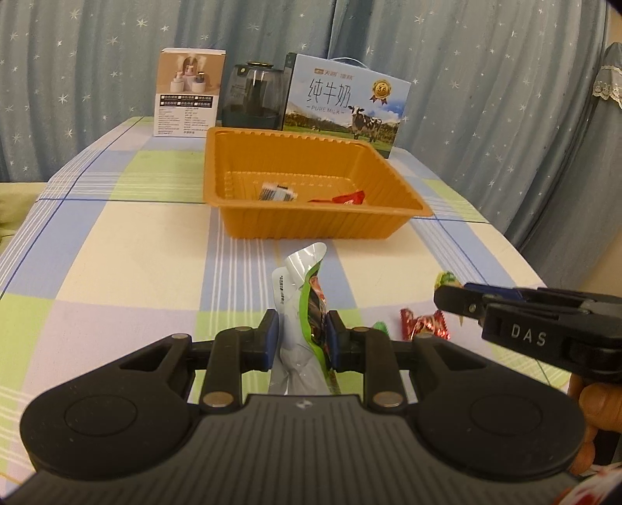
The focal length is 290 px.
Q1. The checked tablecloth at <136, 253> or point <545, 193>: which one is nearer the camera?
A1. checked tablecloth at <136, 253>

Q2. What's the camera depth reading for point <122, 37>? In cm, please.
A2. 51.0

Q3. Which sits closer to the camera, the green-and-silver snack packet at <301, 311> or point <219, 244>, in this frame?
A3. green-and-silver snack packet at <301, 311>

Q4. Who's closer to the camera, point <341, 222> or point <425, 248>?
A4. point <341, 222>

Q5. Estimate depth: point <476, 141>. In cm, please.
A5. 96.0

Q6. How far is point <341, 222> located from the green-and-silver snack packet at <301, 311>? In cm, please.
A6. 20.1

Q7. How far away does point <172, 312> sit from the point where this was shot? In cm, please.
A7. 22.4

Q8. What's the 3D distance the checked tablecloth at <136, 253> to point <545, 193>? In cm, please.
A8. 157.4

